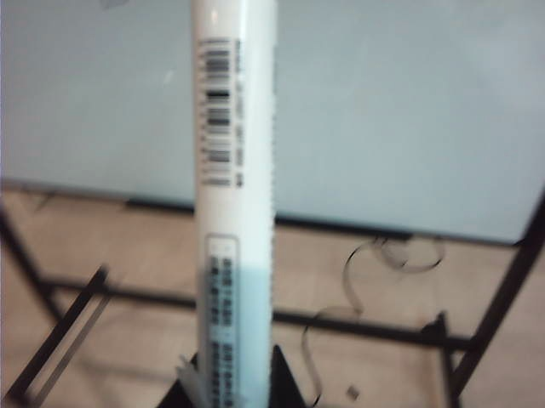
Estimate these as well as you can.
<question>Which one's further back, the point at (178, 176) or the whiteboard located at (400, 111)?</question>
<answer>The point at (178, 176) is the farther one.</answer>
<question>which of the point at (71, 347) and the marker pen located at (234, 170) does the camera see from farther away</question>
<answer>Probably the point at (71, 347).</answer>
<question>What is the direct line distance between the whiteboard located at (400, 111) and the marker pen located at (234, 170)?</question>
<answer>Roughly 60 centimeters in a straight line.</answer>
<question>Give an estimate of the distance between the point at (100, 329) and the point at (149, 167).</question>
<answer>They're about 86 centimeters apart.</answer>
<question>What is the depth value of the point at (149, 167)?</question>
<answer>The camera is 79 centimeters from the point at (149, 167).</answer>
